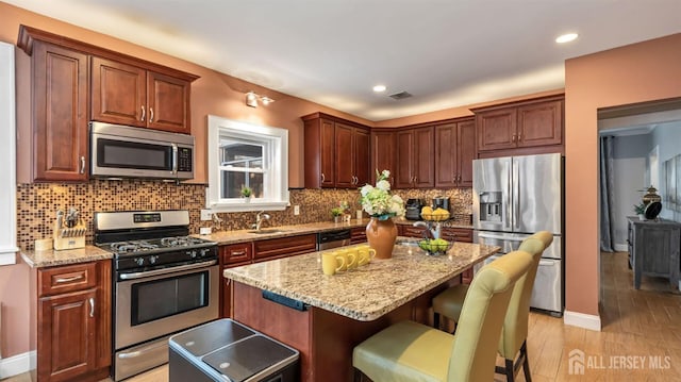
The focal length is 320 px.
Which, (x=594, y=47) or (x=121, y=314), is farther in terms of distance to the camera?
(x=594, y=47)

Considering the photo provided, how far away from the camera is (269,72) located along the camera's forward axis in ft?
11.8

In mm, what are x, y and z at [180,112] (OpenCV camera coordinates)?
(-1479, -727, 2969)

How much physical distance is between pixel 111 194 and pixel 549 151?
14.9 ft

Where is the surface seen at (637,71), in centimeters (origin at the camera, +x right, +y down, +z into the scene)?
(274, -110, 296)

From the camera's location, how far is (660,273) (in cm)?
438

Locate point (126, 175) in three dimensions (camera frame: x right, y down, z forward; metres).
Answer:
(-1.76, -0.13, 2.64)

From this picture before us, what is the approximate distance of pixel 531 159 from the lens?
3.56 m

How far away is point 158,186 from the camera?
3.07 meters

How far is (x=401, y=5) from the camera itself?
2.35 m

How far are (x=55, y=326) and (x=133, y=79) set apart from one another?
6.23ft

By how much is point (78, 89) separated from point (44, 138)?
432 millimetres

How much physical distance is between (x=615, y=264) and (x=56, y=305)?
309 inches

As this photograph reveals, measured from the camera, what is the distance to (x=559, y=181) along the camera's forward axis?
341 centimetres

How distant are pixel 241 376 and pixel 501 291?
99cm

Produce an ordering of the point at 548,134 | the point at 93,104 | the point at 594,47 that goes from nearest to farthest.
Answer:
1. the point at 93,104
2. the point at 594,47
3. the point at 548,134

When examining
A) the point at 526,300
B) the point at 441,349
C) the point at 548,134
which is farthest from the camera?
the point at 548,134

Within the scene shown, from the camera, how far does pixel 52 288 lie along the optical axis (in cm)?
206

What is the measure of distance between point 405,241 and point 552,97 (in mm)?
2475

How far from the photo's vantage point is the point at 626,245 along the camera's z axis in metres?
7.03

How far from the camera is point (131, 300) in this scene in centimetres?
231

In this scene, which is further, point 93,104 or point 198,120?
point 198,120

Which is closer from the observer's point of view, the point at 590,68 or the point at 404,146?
the point at 590,68
